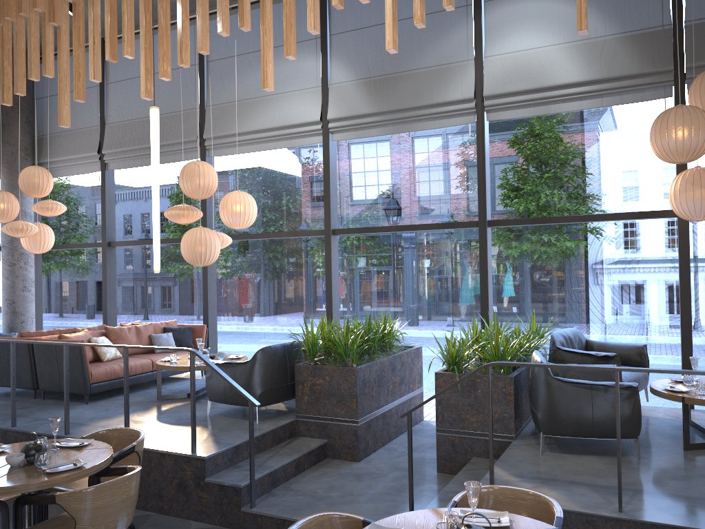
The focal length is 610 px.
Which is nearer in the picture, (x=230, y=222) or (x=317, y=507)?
(x=317, y=507)

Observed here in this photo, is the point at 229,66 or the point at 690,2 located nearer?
the point at 690,2

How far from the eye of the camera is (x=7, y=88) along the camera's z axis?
266 inches

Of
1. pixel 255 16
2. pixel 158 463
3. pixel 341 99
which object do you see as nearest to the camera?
pixel 158 463

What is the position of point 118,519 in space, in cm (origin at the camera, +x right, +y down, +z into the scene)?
(-145, 157, 377)

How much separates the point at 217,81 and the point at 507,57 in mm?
4199

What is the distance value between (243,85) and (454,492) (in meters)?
6.41

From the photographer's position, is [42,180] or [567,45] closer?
[567,45]

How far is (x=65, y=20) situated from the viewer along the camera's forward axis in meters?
6.36

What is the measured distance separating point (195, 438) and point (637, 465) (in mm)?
3414

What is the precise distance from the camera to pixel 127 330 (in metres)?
8.28

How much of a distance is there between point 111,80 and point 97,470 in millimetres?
7600

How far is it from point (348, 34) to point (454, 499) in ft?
20.7

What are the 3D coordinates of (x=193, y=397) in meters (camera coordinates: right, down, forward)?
(-1.30, 1.09, 5.01)

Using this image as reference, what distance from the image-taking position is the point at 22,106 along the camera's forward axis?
10326 mm

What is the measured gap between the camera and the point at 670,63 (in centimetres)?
625

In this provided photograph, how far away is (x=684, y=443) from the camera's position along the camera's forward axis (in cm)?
478

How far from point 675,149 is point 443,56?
3.30 m

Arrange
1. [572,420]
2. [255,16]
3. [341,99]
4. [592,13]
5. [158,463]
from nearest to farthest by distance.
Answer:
[572,420]
[158,463]
[592,13]
[341,99]
[255,16]

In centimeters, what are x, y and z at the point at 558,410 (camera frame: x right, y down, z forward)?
(158, 112, 468)

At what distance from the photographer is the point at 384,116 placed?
7690mm

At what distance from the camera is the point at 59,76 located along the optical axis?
20.7ft

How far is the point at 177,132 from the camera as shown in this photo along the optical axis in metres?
9.19
